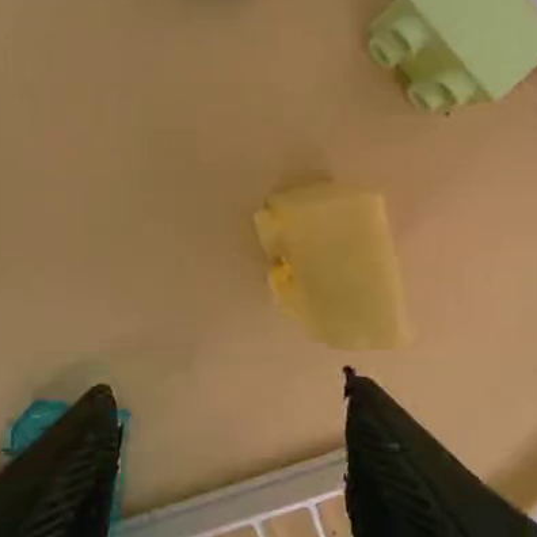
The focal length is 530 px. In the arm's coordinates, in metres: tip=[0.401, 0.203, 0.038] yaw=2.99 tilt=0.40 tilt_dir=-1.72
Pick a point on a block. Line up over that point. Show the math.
Block: at (464, 33)
Where the gripper would land: (232, 324)
Error right in the image ≈ 0.052 m
Error up in the image ≈ 0.074 m
Image right, in the arm's axes = (cos(yaw), sin(yaw)) = (cos(2.99), sin(2.99)) = (-0.989, 0.151)
Image up, in the arm's axes = (-sin(yaw), cos(yaw)) = (-0.151, -0.989)
Move = error right · image right + error up · image up = 0.052 · (-0.989, 0.151) + 0.074 · (-0.151, -0.989) = (-0.063, -0.065) m
Target = tip + move = (0.401, 0.203) + (-0.063, -0.065) = (0.338, 0.138) m
Distance to move = √((-0.063)² + (-0.065)²) = 0.091 m
Lined up to begin with (within 0.02 m)? 0.091 ≥ 0.02, so no
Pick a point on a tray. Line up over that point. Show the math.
Tray: at (105, 111)
Where the gripper would land: (232, 324)
Error right in the image ≈ -0.035 m
Error up in the image ≈ 0.061 m
Image right, in the arm's axes = (cos(yaw), sin(yaw)) = (cos(2.99), sin(2.99)) = (-0.989, 0.151)
Image up, in the arm's axes = (-sin(yaw), cos(yaw)) = (-0.151, -0.989)
Move = error right · image right + error up · image up = -0.035 · (-0.989, 0.151) + 0.061 · (-0.151, -0.989) = (0.025, -0.066) m
Target = tip + move = (0.401, 0.203) + (0.025, -0.066) = (0.426, 0.137) m
Distance to move = √(0.025² + (-0.066)²) = 0.071 m
Lined up to begin with (within 0.02 m)? 0.071 ≥ 0.02, so no
